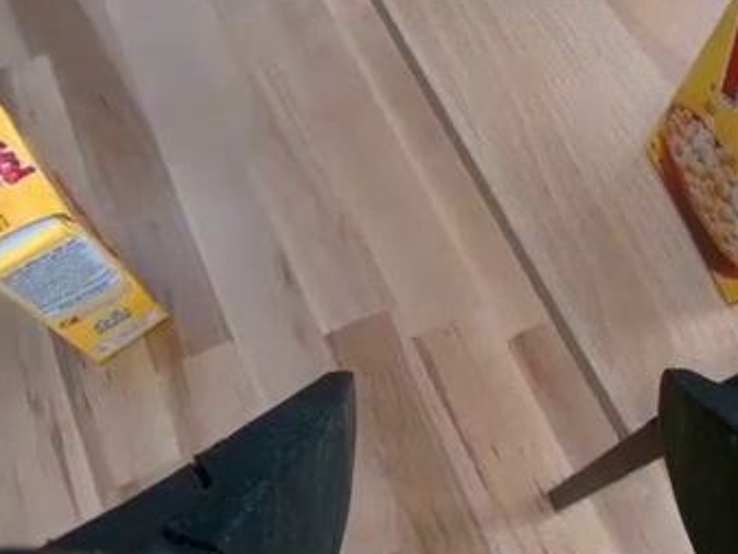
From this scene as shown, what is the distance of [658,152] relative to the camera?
0.257 m

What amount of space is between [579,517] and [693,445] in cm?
29.2

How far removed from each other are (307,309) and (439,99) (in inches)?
6.49

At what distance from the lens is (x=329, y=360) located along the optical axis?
0.392m

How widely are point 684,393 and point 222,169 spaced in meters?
0.383

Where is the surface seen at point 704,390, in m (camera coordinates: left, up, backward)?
(-0.045, -0.015, -0.090)

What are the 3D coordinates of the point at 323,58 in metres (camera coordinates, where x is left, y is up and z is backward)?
(0.029, 0.145, -0.474)

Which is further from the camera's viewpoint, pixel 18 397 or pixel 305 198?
pixel 305 198

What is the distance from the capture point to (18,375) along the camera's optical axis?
39.5cm

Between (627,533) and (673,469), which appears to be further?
(627,533)

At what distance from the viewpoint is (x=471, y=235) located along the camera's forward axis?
419 millimetres

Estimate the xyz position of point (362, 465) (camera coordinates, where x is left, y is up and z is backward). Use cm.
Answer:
(0.2, -9.7, -36.9)

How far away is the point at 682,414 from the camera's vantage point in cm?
9.2

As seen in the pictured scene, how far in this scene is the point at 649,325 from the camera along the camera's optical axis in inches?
9.38

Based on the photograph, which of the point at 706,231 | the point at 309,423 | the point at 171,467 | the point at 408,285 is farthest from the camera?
the point at 408,285

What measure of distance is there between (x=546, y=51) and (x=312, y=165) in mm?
191

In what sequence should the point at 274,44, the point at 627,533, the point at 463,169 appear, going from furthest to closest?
the point at 274,44
the point at 463,169
the point at 627,533

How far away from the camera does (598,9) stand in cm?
29.4

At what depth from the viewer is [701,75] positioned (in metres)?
0.220

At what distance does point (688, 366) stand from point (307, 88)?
0.315 metres

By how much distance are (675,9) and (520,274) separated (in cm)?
16.8

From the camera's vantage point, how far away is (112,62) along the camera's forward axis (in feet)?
1.565

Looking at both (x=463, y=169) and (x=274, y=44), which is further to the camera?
(x=274, y=44)
